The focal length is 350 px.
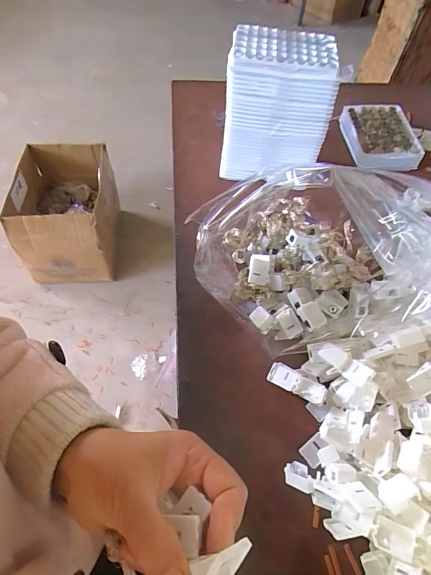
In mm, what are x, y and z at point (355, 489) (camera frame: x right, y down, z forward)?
(108, 155, 269)

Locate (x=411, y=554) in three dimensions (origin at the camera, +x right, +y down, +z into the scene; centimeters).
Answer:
(13.5, 18.3, 24.0)

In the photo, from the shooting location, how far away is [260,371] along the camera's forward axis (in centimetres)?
35.9

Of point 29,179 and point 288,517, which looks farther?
point 29,179

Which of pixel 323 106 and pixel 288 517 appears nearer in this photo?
pixel 288 517

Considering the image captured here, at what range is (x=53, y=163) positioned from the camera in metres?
1.260

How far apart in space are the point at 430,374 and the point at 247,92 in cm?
36.4

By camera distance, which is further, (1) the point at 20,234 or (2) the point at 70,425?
(1) the point at 20,234

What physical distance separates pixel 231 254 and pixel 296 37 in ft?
0.881

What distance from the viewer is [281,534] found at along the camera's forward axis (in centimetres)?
28.2

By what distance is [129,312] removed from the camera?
3.949 feet

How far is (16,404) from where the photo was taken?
0.254 meters

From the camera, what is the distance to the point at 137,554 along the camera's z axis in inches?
6.81

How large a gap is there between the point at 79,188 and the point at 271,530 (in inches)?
51.19

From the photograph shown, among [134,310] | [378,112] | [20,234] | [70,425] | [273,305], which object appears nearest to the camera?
[70,425]

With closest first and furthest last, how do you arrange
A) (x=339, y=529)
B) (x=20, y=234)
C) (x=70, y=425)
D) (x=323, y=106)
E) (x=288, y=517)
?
(x=70, y=425)
(x=339, y=529)
(x=288, y=517)
(x=323, y=106)
(x=20, y=234)

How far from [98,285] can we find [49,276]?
16.2 cm

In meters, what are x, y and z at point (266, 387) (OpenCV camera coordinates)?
(0.052, 0.101, 0.353)

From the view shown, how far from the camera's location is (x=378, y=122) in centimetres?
57.1

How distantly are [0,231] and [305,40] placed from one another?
1.302 m

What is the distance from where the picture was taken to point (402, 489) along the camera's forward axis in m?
0.260

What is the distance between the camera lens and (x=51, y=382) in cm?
27.4

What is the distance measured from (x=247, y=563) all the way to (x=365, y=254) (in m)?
0.313
